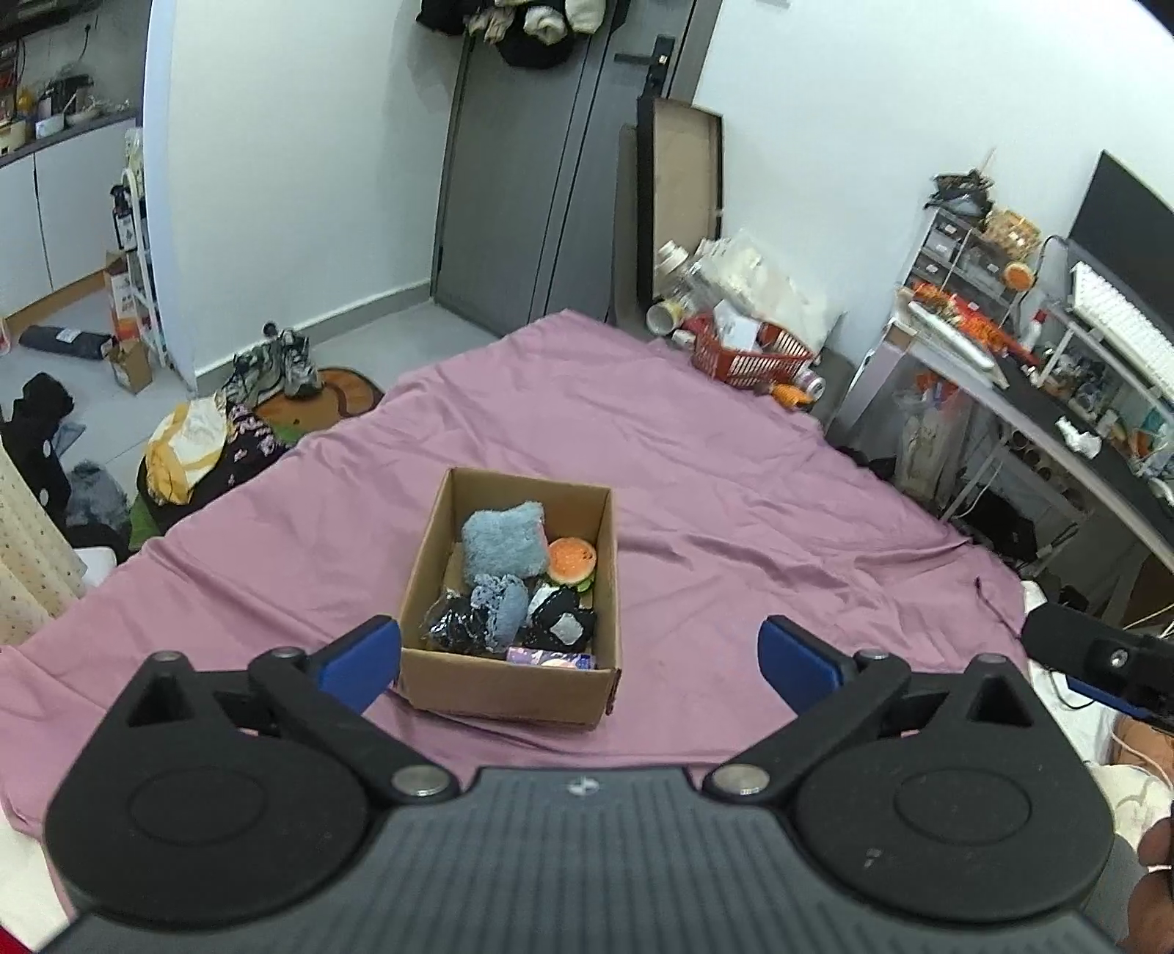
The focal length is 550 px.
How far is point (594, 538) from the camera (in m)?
0.520
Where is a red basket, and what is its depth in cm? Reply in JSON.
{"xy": [739, 369], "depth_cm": 85.4}
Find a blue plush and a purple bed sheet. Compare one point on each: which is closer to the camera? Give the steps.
Blue plush: pixel (503, 541), depth ≈ 43.3 cm
Purple bed sheet: pixel (743, 518), depth ≈ 62.0 cm
Compare the depths: 43.3 < 62.0
Answer: blue plush
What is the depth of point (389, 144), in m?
1.285
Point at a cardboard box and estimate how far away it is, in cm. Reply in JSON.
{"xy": [450, 684], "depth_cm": 35.3}
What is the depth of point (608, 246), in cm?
136.4
